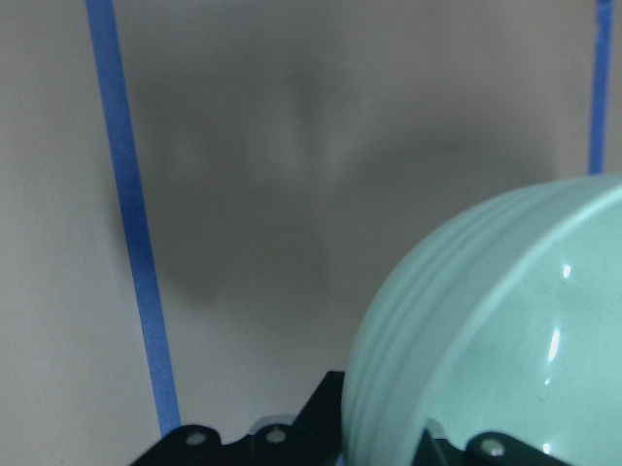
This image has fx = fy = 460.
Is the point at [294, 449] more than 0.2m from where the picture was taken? no
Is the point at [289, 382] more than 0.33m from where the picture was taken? no
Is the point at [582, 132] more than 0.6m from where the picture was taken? no
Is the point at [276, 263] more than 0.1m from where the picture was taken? yes
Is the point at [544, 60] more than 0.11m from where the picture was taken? yes
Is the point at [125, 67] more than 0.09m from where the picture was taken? yes
